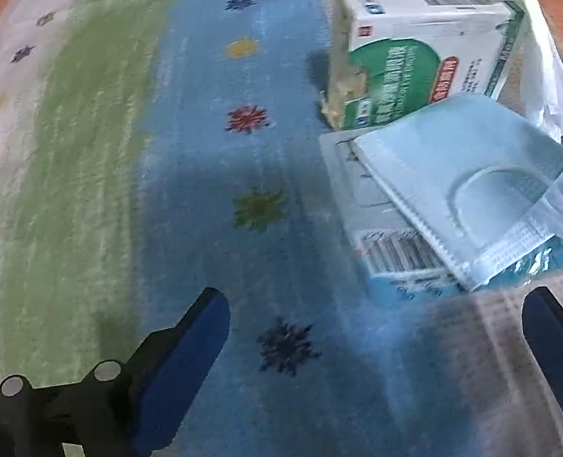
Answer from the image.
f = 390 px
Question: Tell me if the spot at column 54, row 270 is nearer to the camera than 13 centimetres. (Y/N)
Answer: N

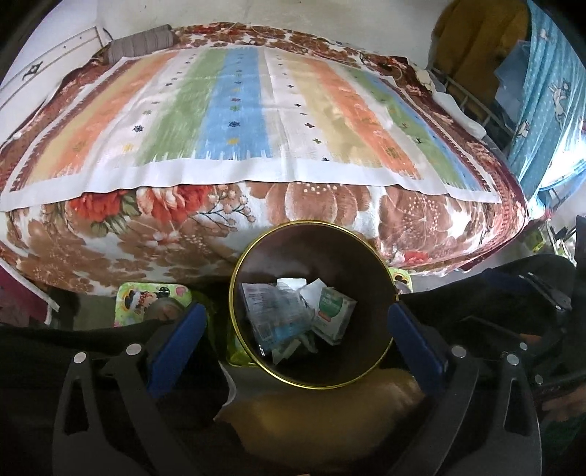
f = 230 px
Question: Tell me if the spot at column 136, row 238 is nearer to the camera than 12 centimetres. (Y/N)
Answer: N

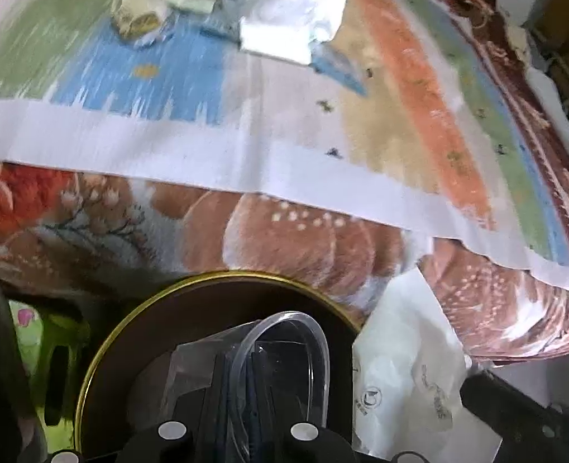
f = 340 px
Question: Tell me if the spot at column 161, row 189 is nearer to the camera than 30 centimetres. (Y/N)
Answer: Y

